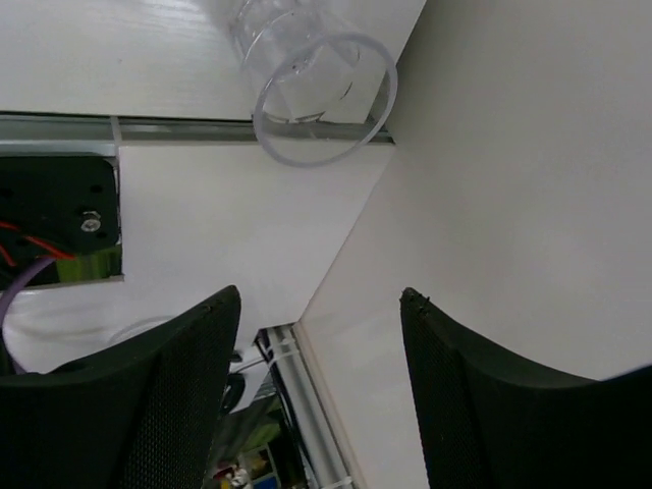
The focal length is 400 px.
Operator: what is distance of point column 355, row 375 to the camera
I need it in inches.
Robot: Maybe 15.7 in.
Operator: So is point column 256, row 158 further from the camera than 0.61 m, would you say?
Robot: no
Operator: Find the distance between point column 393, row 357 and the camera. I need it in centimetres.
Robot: Close to 34.0 cm.
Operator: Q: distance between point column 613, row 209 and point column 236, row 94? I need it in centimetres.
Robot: Around 19.8 cm, point to point.
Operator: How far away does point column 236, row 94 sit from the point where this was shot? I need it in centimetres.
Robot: About 22.1 cm from the camera.
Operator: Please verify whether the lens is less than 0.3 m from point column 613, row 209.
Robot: yes
